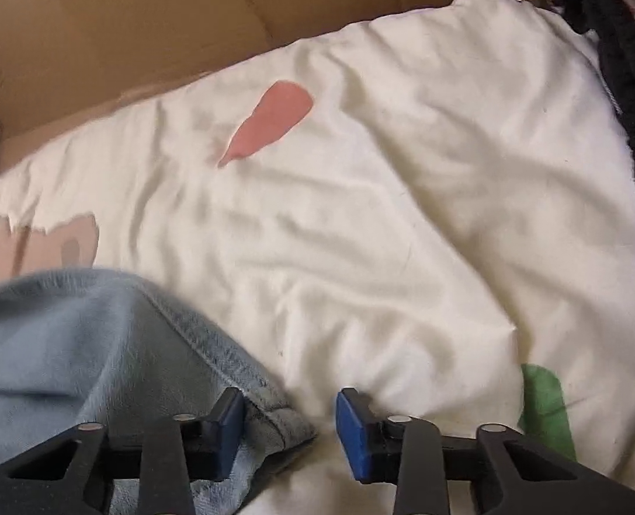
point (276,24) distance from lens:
12.5 inches
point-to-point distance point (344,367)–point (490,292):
2.3 inches
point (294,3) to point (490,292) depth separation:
6.1 inches
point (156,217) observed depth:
9.6 inches
